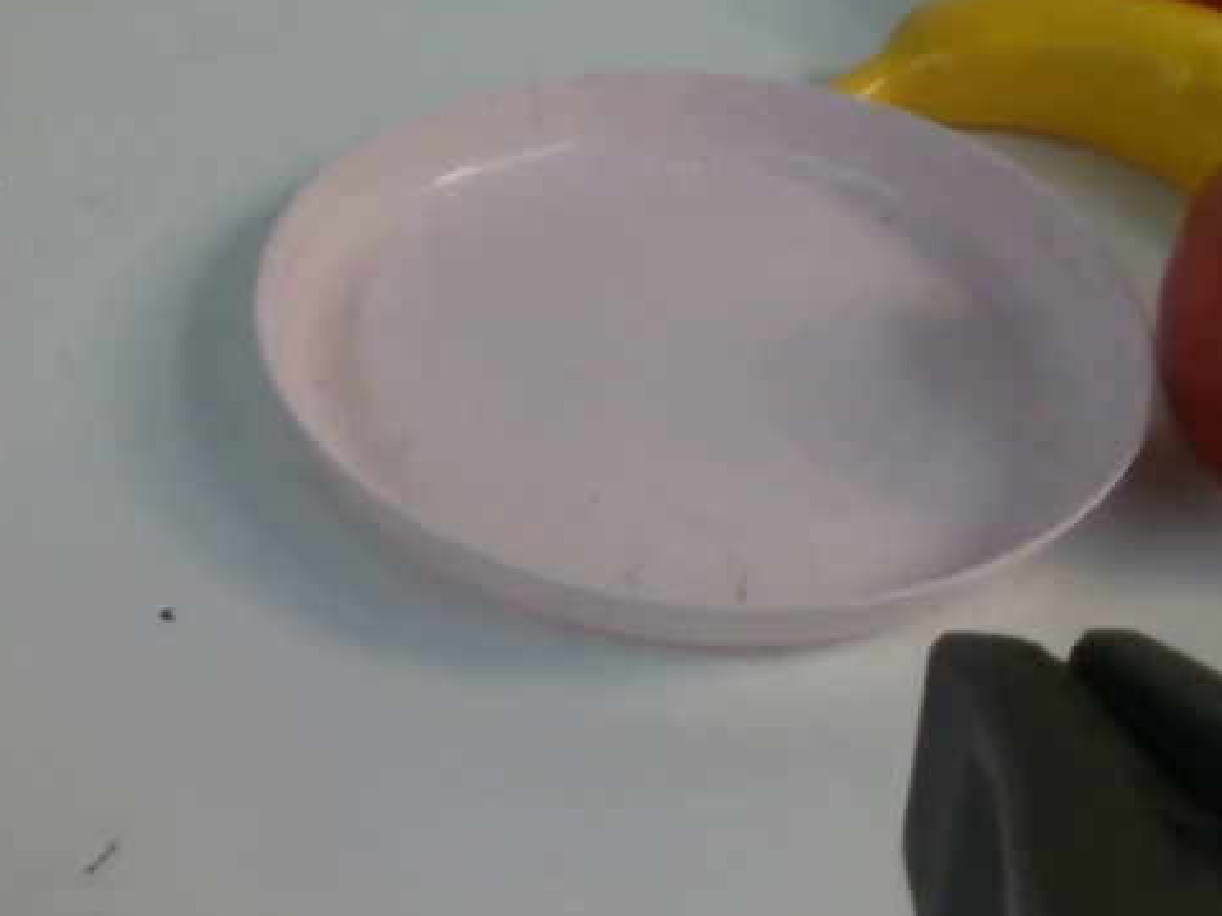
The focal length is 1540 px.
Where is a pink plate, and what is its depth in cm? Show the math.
Location: (705, 353)
Edge pixels: (253, 311), (1151, 406)
Apparent span = √((1151 − 253)² + (406 − 311)²) = 903 px
Physical span ≈ 18.0 cm
Depth = focal length × physical span ÷ apparent span = 1540 × 18.0 ÷ 903 = 30.7 cm
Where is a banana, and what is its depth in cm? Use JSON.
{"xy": [1088, 57], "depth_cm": 38.6}
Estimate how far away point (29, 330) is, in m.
0.34
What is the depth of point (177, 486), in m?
0.31
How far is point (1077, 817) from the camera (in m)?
0.08
